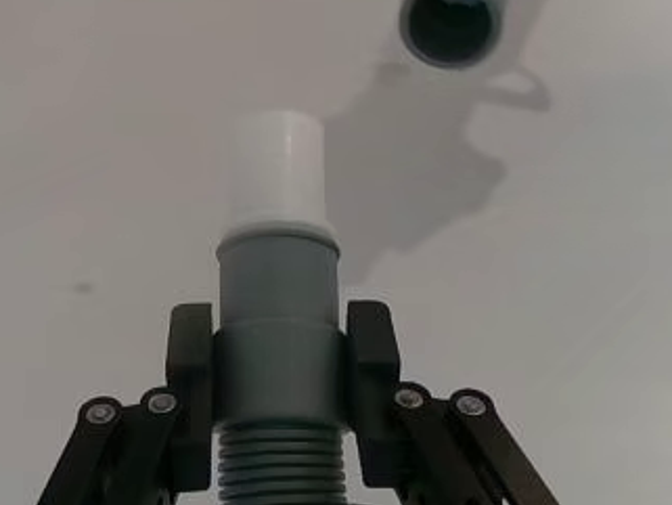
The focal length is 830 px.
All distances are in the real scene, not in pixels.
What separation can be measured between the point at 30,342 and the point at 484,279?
0.622 feet

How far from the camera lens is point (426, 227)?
0.359m

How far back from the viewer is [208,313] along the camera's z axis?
16.5cm

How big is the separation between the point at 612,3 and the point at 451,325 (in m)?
0.215

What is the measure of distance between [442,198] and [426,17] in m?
0.126

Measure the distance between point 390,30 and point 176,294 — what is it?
19.0 centimetres

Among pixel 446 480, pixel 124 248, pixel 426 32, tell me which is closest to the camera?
pixel 446 480

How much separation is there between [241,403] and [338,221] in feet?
0.711

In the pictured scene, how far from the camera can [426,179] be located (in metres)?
0.376

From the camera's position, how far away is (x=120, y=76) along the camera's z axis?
0.428 meters

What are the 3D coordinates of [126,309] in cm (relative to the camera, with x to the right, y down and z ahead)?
(-8.9, 2.4, 34.4)

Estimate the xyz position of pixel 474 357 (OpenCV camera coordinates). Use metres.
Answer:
(0.051, 0.039, 0.318)

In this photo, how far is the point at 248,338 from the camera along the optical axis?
16.0cm

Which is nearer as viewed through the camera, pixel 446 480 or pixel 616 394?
pixel 446 480

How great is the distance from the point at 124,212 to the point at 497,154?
0.173m

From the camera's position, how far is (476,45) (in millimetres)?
249

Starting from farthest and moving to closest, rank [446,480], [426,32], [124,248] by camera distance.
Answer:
[124,248] → [426,32] → [446,480]

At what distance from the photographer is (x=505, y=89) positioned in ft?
1.331

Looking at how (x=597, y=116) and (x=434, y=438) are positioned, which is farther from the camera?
(x=597, y=116)

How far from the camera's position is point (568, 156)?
14.88 inches

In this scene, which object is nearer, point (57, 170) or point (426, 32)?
point (426, 32)

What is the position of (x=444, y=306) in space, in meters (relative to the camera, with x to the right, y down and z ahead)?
(0.042, 0.021, 0.333)

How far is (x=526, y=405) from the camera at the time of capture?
30.5 centimetres
